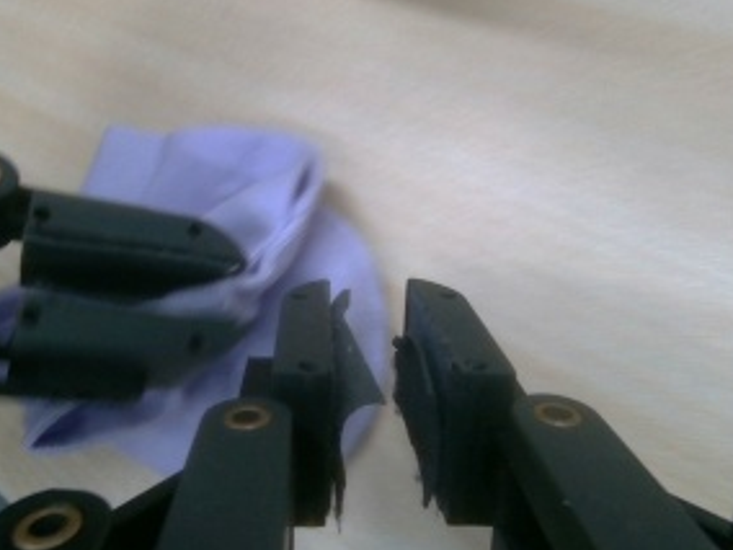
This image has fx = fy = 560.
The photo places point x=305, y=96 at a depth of 15.6 centimetres.
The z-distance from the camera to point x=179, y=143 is 13.5 centimetres.
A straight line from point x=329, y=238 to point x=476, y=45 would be 6.2 centimetres long.
